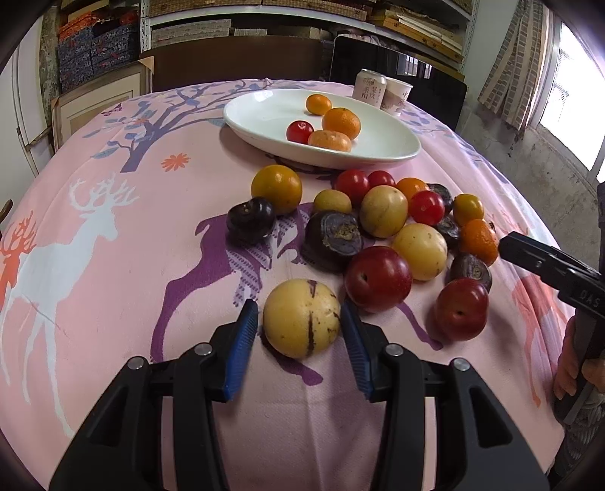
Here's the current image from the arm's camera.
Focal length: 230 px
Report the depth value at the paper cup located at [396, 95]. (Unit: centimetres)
39.3 cm, roughly.
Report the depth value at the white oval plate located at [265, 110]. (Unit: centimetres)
30.0 cm, roughly.
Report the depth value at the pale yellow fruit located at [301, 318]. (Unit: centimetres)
10.0 cm, roughly.
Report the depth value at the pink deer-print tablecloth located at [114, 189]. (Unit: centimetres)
17.6 cm, roughly.
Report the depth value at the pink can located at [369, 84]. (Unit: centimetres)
36.5 cm, roughly.
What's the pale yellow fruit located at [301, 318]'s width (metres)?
About 0.037 m.
